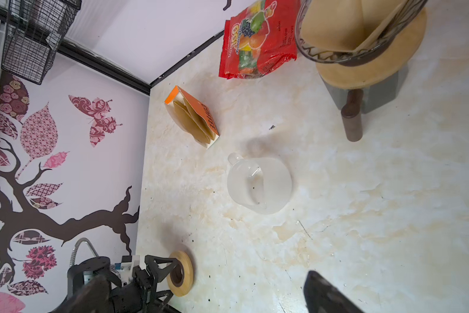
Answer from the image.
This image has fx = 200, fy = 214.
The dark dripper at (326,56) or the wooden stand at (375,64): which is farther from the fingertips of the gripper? the wooden stand
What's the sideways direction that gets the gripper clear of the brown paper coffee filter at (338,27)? left
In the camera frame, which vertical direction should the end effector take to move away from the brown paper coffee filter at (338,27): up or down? down
